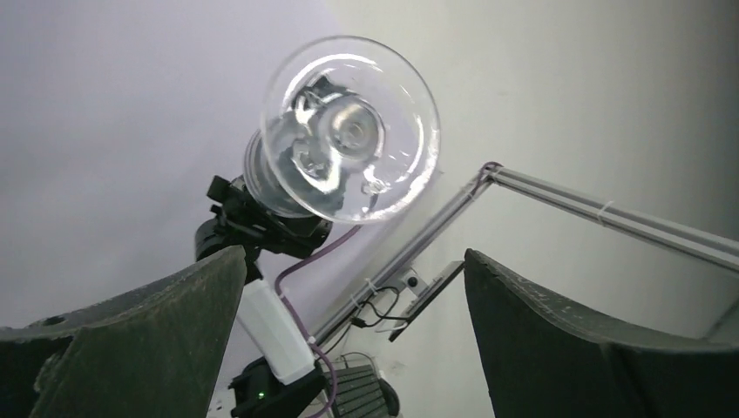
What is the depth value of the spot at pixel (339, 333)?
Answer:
85.0 centimeters
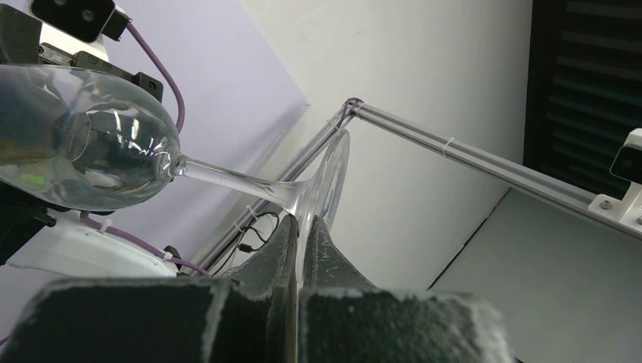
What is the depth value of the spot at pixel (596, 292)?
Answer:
204.5 centimeters
